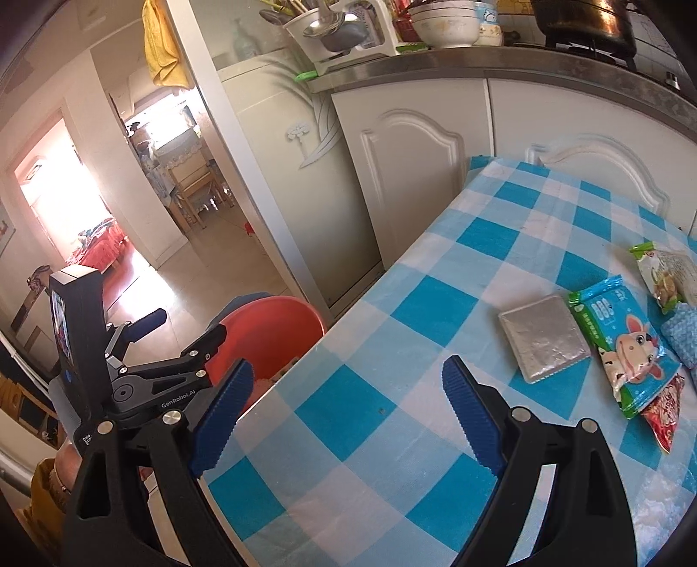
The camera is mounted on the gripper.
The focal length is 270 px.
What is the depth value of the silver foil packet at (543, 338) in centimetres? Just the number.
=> 15.8
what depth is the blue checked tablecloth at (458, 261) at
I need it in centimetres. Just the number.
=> 24.5
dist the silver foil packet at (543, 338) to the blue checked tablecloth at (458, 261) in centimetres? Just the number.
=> 11.3
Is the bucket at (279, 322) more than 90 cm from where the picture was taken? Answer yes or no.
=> no
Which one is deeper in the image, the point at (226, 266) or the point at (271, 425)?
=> point at (226, 266)
